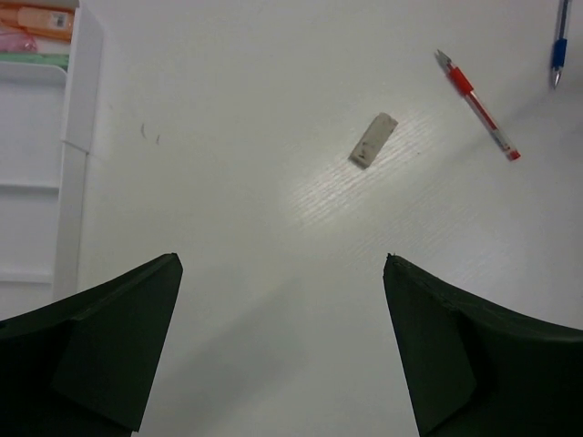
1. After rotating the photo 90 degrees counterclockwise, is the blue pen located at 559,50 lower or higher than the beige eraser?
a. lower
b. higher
b
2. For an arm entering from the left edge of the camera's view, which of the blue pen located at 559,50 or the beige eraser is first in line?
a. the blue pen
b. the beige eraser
b
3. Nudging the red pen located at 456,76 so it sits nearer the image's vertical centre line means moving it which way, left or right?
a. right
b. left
b
